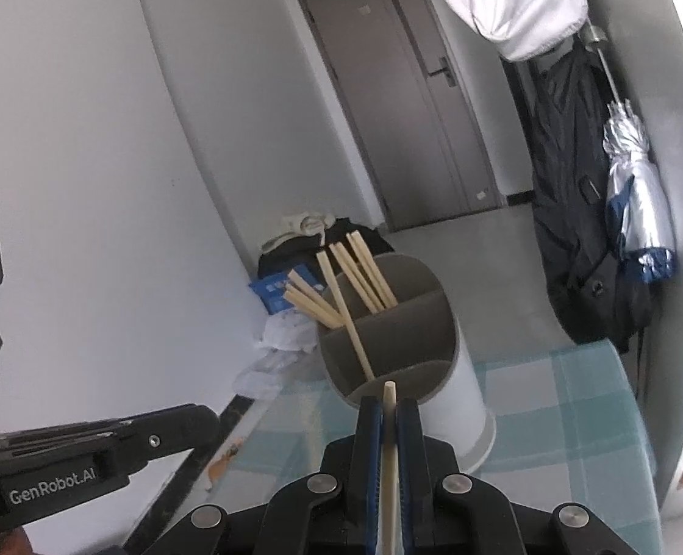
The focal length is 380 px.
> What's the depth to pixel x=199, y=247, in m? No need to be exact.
1.3 metres
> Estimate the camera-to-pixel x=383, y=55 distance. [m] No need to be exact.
2.2 metres
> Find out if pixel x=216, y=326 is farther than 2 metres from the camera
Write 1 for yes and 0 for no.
0
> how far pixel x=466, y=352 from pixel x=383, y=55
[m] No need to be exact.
2.5 metres
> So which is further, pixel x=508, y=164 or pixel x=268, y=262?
pixel x=508, y=164
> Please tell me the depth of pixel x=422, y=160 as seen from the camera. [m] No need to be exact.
2.5 metres
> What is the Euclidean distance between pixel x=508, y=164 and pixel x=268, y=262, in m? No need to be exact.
1.7 metres
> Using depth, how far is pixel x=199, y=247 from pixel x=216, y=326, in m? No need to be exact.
0.3 metres
